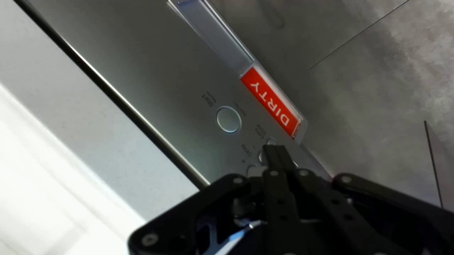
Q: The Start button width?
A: approx. 2.2 centimeters
